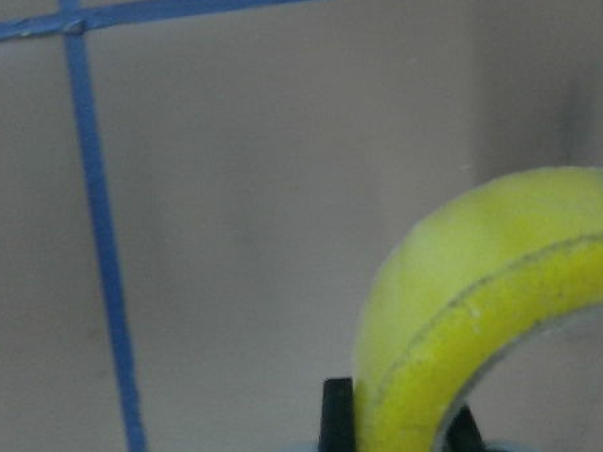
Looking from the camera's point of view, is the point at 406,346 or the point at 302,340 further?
the point at 302,340

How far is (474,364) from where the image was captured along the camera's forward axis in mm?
128

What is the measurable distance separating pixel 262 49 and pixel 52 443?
21.9cm

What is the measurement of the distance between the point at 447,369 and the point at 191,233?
0.188 metres

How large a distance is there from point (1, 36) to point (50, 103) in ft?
0.128

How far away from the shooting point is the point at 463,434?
5.06 inches

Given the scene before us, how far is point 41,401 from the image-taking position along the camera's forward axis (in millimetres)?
316

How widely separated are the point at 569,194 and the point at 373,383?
0.321 feet

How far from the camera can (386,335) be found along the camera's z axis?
0.490ft

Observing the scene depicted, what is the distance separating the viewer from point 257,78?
0.281 metres

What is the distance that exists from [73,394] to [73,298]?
0.158 feet

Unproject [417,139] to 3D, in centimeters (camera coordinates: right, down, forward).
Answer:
(5.2, -3.9, 27.3)

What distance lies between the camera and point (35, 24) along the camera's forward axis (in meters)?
0.293

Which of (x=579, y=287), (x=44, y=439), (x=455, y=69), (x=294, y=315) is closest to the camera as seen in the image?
(x=579, y=287)

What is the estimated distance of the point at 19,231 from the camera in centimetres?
30.8

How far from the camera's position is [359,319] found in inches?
11.24

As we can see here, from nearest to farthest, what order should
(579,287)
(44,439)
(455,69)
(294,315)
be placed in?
1. (579,287)
2. (455,69)
3. (294,315)
4. (44,439)

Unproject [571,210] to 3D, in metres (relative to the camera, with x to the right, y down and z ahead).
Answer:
(0.067, -0.004, 0.148)

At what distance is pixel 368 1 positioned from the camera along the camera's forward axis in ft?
0.886

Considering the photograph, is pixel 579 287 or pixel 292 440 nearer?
pixel 579 287

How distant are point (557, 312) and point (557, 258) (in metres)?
0.011

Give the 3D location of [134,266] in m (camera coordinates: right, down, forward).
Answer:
(-0.080, 0.019, 0.301)

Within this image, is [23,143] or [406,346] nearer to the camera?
[406,346]
